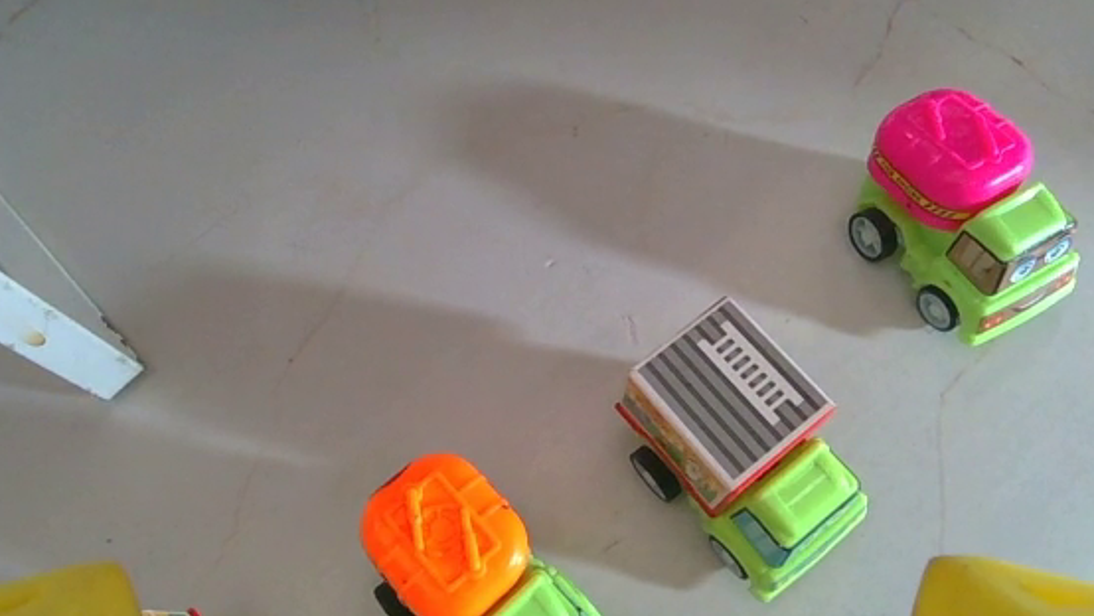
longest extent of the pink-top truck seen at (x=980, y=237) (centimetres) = 5.5
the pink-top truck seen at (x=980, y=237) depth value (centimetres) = 16.0
